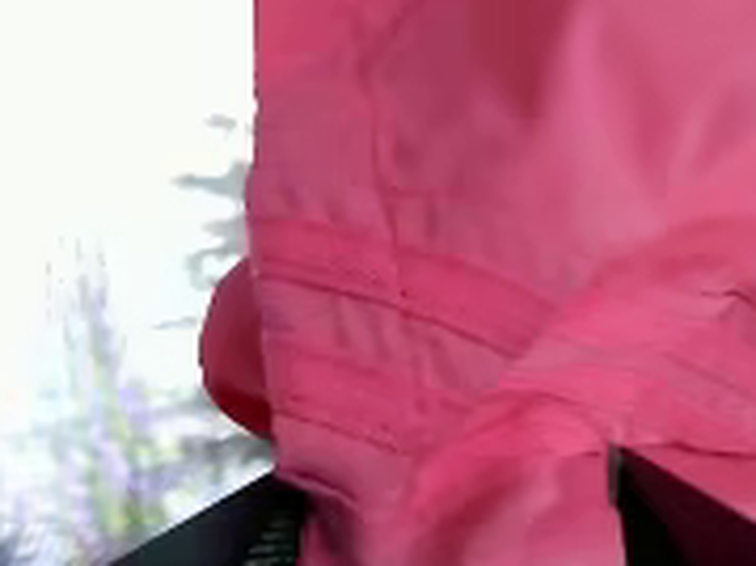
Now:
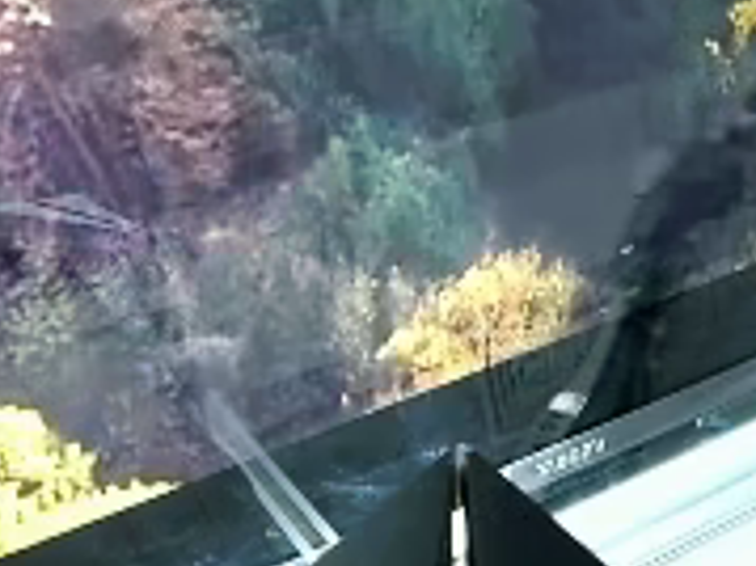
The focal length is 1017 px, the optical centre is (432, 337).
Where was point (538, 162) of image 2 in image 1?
out of view
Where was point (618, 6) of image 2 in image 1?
out of view
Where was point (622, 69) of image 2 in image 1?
out of view
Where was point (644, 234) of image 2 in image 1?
out of view
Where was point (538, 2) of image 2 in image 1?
out of view
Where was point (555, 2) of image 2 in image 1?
out of view
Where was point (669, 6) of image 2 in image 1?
out of view
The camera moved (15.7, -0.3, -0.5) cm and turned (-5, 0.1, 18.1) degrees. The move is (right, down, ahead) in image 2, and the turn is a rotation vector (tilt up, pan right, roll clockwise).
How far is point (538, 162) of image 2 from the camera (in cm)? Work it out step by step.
In image 1: out of view, so can't triangulate
Depth by eye ~ 31.5 cm
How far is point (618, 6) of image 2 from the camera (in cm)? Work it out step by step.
In image 1: out of view, so can't triangulate
Depth by eye ~ 31.5 cm
